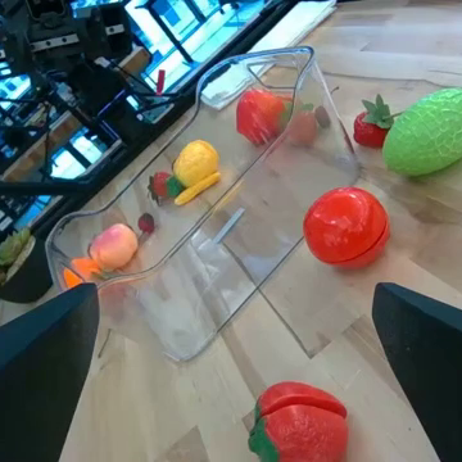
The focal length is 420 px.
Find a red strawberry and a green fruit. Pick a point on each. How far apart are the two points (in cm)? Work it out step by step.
Red strawberry: pixel (374, 121), depth ≈ 33.1 cm
Green fruit: pixel (436, 130), depth ≈ 26.3 cm
Offset across the image ≈ 2.7 cm
Depth offset = 33.1 - 26.3 = 6.8 cm
Total distance = √(offset across the image² + depth offset²) = √(2.7² + 6.8²) = 7.3 cm
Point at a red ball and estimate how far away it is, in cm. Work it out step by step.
Pixel: (345, 225)
Edge pixels: (303, 227), (388, 227)
Apparent span = 388 - 303 = 85 px
Real span ≈ 5.3 cm
Depth = focal length × real span / apparent span = 420 × 5.3 / 85 = 26.2 cm
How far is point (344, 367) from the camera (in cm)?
24.0
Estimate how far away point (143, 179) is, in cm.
65.2
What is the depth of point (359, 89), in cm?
42.7
